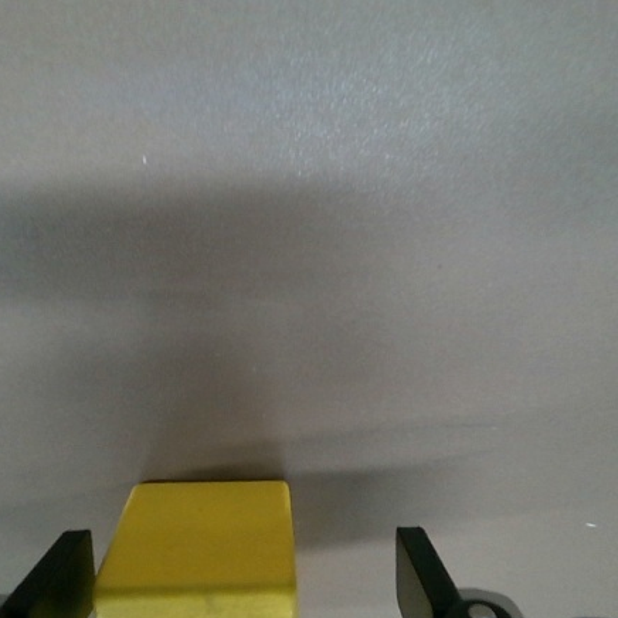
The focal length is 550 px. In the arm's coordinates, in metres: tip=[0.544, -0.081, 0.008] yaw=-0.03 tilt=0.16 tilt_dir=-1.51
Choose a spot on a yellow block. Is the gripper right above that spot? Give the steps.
Yellow block: pixel (200, 567)
Going straight down, the gripper lands at: (245, 542)
Offset right in the picture ≈ -0.009 m
Offset up in the picture ≈ 0.014 m, ignoring height (the point only appears below the landing spot because of the viewpoint)
Picture right, in the arm's axes = (cos(yaw), sin(yaw)) = (cos(-0.03), sin(-0.03)) = (1.000, -0.030)
Picture up, in the arm's axes = (-sin(yaw), cos(yaw)) = (0.030, 1.000)
Move = offset right × picture right + offset up × picture up = -0.009 × (1.000, -0.030) + 0.014 × (0.030, 1.000) = (-0.009, 0.014) m
Target = tip + move = (0.544, -0.081) + (-0.009, 0.014) = (0.535, -0.067) m
Length of the move = √((-0.009)² + 0.014²) = 0.017 m
Lined up (within 0.02 m)? 0.017 < 0.02, so yes
